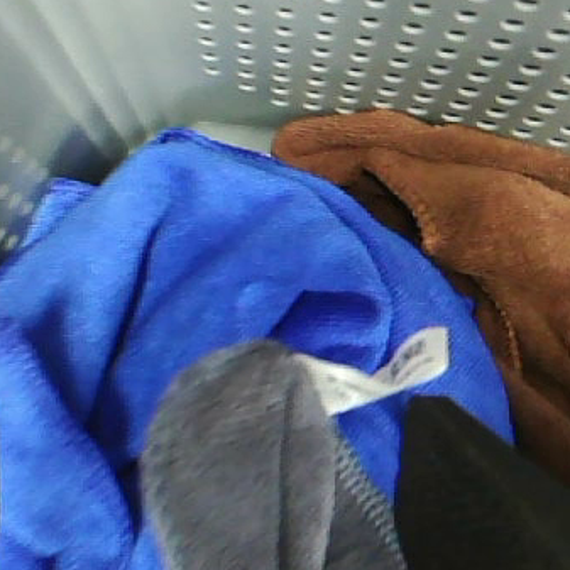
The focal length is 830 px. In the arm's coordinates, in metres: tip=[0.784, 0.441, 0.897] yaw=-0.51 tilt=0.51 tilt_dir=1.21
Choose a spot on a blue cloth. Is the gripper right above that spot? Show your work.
Blue cloth: pixel (198, 259)
Going straight down, the gripper lands at: (206, 433)
Error right in the image ≈ -0.005 m
Error up in the image ≈ 0.040 m
Image right, in the arm's axes = (cos(yaw), sin(yaw)) = (cos(-0.51), sin(-0.51)) = (0.873, -0.488)
Image up, in the arm's axes = (-sin(yaw), cos(yaw)) = (0.488, 0.873)
Move = error right * image right + error up * image up = -0.005 * (0.873, -0.488) + 0.040 * (0.488, 0.873) = (0.015, 0.037) m
New position = tip + move = (0.784, 0.441) + (0.015, 0.037) = (0.799, 0.478) m
Length of the move = sqrt(0.015^2 + 0.037^2) = 0.040 m
Lined up (within 0.02 m)? 0.040 >= 0.02, so no
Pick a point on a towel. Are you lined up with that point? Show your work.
Towel: pixel (241, 504)
Going straight down, the gripper lands at: (206, 433)
Error right in the image ≈ 0.006 m
Error up in the image ≈ -0.014 m
Image right, in the arm's axes = (cos(yaw), sin(yaw)) = (cos(-0.51), sin(-0.51)) = (0.873, -0.488)
Image up, in the arm's axes = (-sin(yaw), cos(yaw)) = (0.488, 0.873)
Move = error right * image right + error up * image up = 0.006 * (0.873, -0.488) + (-0.014) * (0.488, 0.873) = (-0.002, -0.015) m
New position = tip + move = (0.784, 0.441) + (-0.002, -0.015) = (0.782, 0.426) m
Length of the move = sqrt((-0.002)^2 + (-0.015)^2) = 0.015 m
Lined up (within 0.02 m)? 0.015 < 0.02, so yes
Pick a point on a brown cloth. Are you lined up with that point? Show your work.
Brown cloth: pixel (537, 242)
Going straight down, the gripper lands at: (206, 433)
Error right in the image ≈ 0.090 m
Error up in the image ≈ 0.048 m
Image right, in the arm's axes = (cos(yaw), sin(yaw)) = (cos(-0.51), sin(-0.51)) = (0.873, -0.488)
Image up, in the arm's axes = (-sin(yaw), cos(yaw)) = (0.488, 0.873)
Move = error right * image right + error up * image up = 0.090 * (0.873, -0.488) + 0.048 * (0.488, 0.873) = (0.102, -0.002) m
New position = tip + move = (0.784, 0.441) + (0.102, -0.002) = (0.886, 0.439) m
Length of the move = sqrt(0.102^2 + (-0.002)^2) = 0.102 m
Lined up (within 0.02 m)? 0.102 >= 0.02, so no
